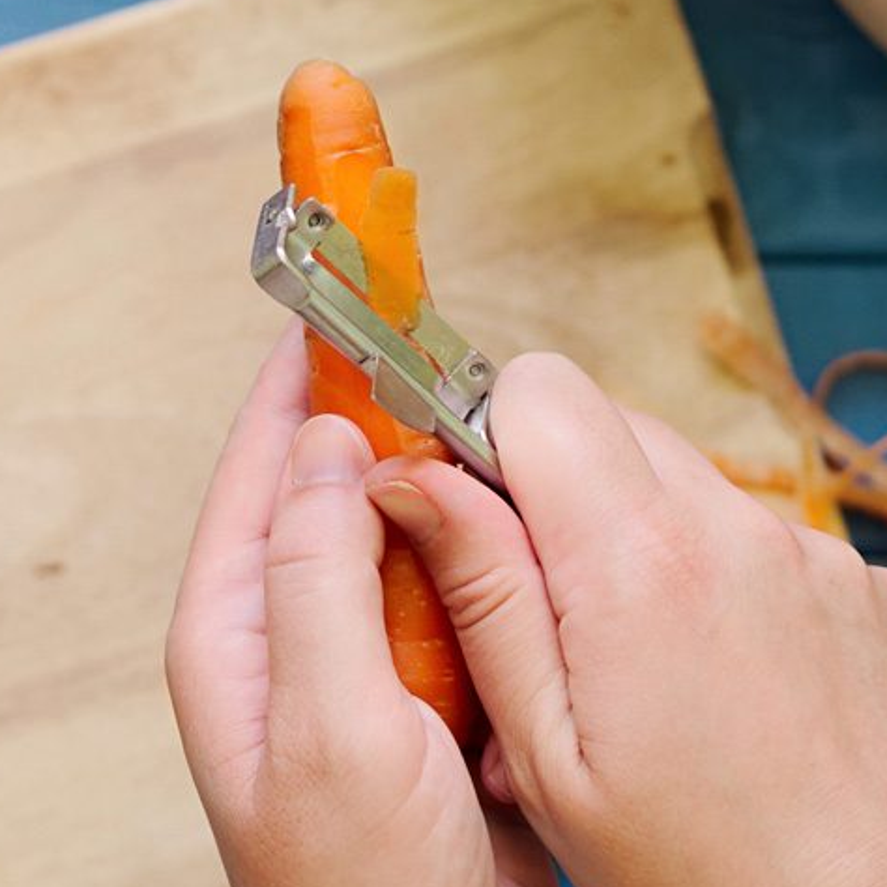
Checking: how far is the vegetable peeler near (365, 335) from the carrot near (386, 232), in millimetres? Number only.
40
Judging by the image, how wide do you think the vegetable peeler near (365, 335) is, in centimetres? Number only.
2.0
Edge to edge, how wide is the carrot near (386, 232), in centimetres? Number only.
2.4
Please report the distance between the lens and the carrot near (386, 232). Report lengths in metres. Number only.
0.514
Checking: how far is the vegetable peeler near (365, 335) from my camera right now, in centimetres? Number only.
48.1
